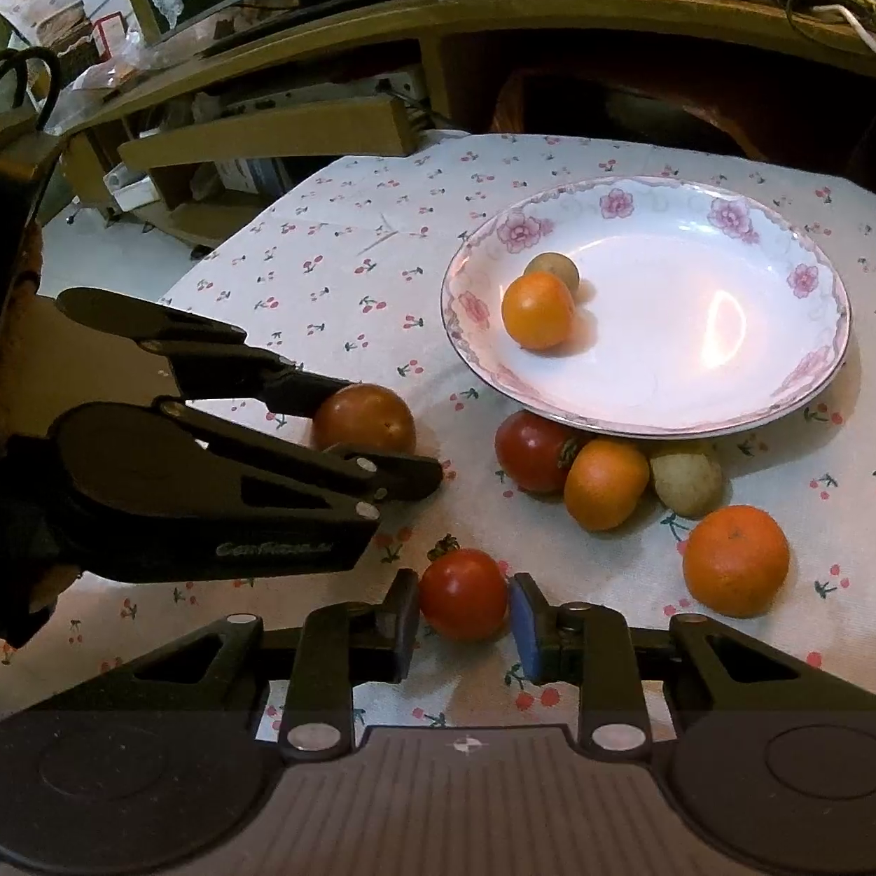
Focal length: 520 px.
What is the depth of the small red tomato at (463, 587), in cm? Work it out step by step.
Physical size ≈ 2.7 cm
Endpoints: (463, 547), (463, 643)
Size in the image = 643 − 547 = 96 px
Distance from the camera = focal length × physical size ÷ size in the image = 520 × 2.7 ÷ 96 = 14.6 cm
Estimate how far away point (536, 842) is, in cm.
4.0
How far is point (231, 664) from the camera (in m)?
0.070
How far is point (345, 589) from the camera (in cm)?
18.9
